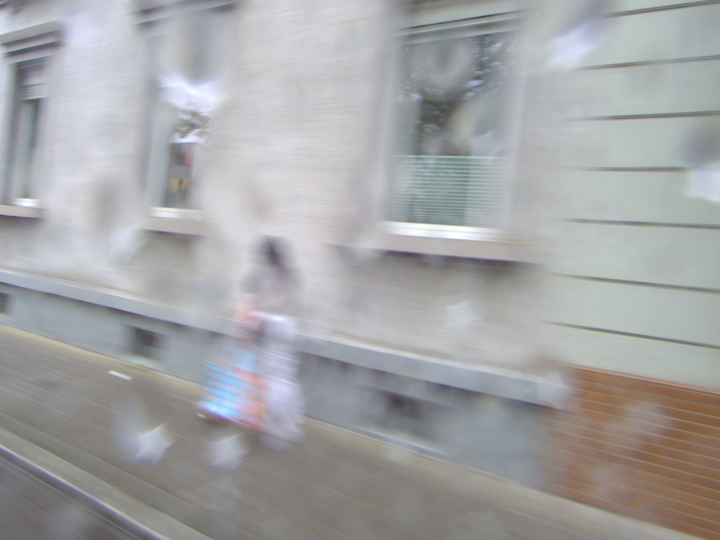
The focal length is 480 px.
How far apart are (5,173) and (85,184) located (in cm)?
215

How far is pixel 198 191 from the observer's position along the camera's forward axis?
26.9 feet

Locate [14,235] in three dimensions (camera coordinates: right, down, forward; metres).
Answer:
(-5.00, -0.48, 6.62)

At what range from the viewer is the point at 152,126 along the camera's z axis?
5.65 meters

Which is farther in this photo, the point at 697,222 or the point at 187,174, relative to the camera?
the point at 187,174

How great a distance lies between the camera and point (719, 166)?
3.20m

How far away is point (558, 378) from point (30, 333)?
21.0ft

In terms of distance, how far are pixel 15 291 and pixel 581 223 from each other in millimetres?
7073

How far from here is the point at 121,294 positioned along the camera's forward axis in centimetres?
544

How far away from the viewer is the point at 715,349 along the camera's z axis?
10.3 feet

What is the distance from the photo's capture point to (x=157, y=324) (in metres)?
5.20

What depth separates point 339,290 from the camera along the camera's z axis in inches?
168

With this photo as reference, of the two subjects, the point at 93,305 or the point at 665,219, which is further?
the point at 93,305

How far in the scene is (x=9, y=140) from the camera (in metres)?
6.95

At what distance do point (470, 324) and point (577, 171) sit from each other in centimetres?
129

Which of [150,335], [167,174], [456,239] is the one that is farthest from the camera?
[167,174]

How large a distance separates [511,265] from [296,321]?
5.77ft

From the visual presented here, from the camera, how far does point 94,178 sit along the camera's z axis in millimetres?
5890

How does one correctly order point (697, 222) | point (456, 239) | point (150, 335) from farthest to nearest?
point (150, 335) > point (456, 239) > point (697, 222)

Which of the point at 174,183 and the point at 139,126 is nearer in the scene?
the point at 139,126

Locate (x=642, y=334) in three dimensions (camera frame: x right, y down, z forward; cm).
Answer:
(183, 41, 330)

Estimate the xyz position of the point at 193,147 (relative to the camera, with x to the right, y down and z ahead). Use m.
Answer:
(-2.83, -2.00, 8.03)

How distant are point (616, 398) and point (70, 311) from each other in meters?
5.92
